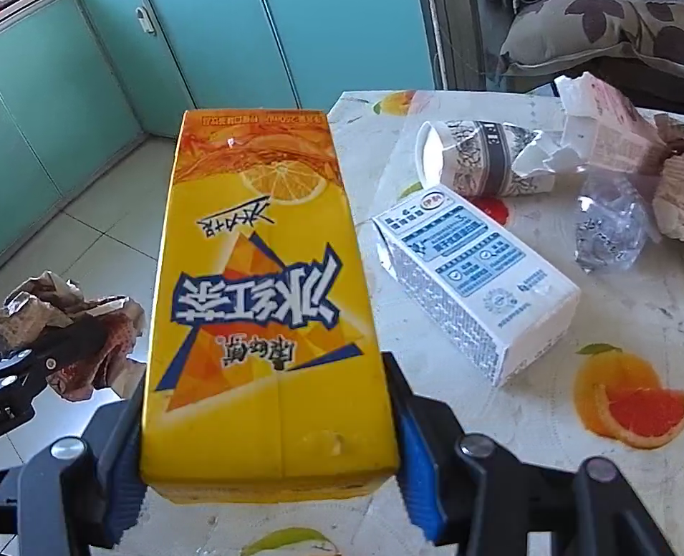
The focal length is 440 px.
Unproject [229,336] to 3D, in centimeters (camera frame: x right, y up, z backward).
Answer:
(-2.6, -1.4, -9.9)

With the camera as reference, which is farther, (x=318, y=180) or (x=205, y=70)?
(x=205, y=70)

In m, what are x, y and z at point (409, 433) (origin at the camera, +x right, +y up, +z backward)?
(0.015, -0.032, -0.088)

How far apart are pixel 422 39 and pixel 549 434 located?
77.5 cm

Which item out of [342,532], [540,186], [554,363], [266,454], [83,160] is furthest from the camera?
[83,160]

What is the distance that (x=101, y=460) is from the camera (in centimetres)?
7.0

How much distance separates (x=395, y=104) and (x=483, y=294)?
267 mm

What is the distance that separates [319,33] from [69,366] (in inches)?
34.73

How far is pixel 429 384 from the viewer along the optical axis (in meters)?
0.212

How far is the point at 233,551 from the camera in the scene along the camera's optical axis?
0.553 feet

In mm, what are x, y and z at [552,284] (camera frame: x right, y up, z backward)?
(98, -4, -188)

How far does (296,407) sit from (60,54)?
163.3 centimetres

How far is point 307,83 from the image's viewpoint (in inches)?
38.61

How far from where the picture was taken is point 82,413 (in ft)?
2.538

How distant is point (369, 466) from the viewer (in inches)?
3.44

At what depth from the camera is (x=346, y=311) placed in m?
0.107

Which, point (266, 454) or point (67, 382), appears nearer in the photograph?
point (266, 454)

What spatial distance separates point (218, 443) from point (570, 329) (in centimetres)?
19.6

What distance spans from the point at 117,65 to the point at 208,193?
1.589 metres

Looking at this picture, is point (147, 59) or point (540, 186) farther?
point (147, 59)

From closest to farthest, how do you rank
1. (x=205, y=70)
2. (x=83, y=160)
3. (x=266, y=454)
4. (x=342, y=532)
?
(x=266, y=454) < (x=342, y=532) < (x=205, y=70) < (x=83, y=160)

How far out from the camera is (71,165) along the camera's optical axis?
1349 millimetres

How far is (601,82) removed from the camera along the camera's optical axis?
19.6cm
